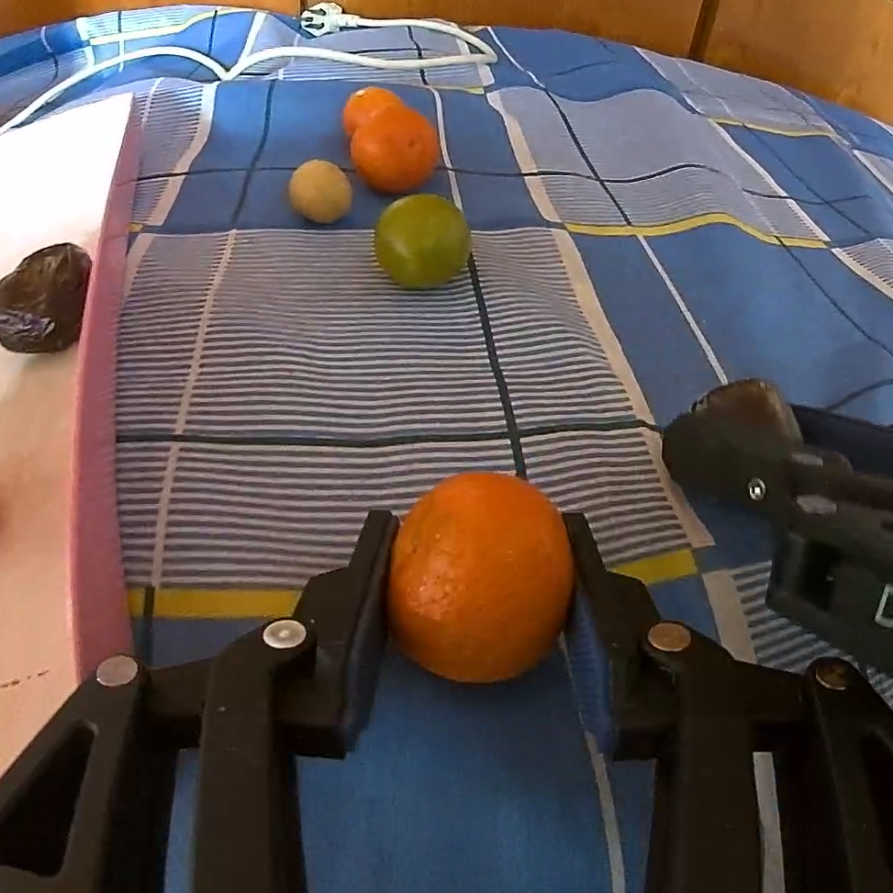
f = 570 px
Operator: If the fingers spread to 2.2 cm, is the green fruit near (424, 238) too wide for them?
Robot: Yep.
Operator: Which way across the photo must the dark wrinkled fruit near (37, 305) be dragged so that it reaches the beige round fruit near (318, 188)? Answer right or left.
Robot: right
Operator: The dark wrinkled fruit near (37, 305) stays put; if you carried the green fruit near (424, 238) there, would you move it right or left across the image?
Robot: left
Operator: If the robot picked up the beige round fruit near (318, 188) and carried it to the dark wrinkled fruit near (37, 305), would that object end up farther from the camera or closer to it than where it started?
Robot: closer
